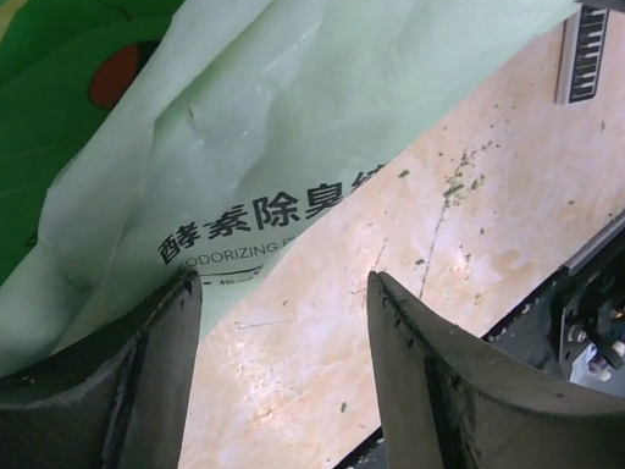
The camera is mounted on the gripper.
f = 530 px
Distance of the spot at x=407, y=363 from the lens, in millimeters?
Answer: About 102 millimeters from the camera.
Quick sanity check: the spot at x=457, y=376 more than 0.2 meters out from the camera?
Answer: nope
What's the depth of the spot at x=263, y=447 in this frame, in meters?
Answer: Approximately 0.222 meters.
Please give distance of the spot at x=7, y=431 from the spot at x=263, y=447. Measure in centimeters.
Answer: 19.0 centimeters
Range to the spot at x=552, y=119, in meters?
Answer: Depth: 0.283 meters.
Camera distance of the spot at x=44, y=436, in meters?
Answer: It's roughly 0.053 meters from the lens.
